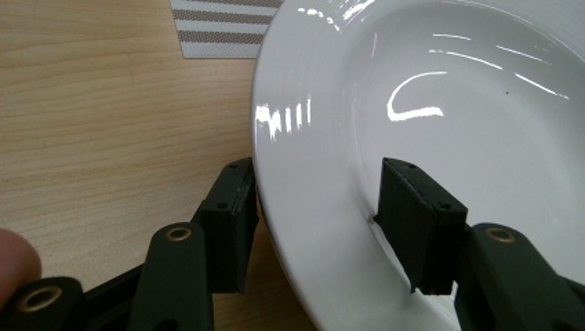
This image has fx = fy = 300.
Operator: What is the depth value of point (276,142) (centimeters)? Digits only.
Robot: 8.8
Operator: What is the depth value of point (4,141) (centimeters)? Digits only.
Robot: 12.2
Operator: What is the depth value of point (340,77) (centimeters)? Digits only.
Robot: 11.5
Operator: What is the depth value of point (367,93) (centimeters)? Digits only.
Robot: 14.5
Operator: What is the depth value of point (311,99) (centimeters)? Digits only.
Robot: 9.9
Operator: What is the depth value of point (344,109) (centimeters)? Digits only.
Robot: 11.8
